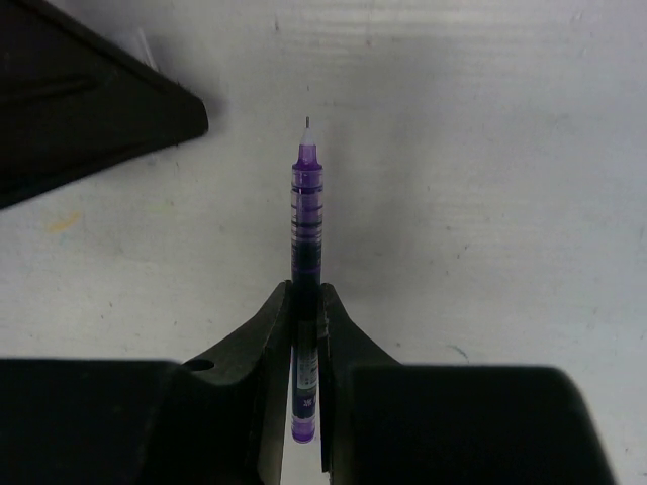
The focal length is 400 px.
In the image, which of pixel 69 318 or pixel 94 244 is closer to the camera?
pixel 94 244

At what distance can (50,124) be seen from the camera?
0.105 metres

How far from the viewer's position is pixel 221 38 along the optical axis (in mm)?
139

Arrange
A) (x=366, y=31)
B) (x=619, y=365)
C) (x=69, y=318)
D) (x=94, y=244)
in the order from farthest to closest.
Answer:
(x=69, y=318)
(x=94, y=244)
(x=619, y=365)
(x=366, y=31)

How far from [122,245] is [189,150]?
60 millimetres

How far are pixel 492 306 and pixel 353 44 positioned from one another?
4.49 inches

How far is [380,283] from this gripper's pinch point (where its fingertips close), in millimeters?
35

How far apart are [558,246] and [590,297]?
0.027 m

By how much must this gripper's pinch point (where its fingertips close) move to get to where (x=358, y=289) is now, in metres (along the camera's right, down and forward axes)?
(0.021, 0.001, 0.020)

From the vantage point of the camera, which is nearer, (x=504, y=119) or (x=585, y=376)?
(x=504, y=119)

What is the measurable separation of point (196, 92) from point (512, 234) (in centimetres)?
13.0

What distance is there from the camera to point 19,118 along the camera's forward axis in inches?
3.95

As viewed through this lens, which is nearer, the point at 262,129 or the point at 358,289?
the point at 262,129

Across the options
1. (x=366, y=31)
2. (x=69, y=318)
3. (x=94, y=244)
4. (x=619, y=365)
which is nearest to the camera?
(x=366, y=31)

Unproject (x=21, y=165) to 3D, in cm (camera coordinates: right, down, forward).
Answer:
(-8.0, -2.2, 10.3)

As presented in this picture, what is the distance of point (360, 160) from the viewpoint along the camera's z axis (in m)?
0.148

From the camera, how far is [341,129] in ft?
0.474

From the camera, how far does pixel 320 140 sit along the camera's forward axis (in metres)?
0.147

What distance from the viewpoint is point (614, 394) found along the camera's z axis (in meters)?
0.169

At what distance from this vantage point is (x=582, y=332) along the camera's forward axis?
0.525 ft

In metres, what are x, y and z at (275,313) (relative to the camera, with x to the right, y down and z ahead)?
(-0.013, 0.018, 0.111)

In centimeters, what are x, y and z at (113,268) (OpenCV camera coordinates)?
(-10.0, 1.0, 18.8)

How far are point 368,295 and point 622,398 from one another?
118 millimetres

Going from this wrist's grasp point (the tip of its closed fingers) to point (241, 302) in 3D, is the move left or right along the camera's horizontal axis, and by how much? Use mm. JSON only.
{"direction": "left", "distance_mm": 32}

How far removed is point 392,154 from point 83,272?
0.157 m

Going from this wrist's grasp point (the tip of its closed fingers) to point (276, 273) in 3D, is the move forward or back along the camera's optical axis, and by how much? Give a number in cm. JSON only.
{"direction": "forward", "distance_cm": 2.4}

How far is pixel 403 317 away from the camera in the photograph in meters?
0.171
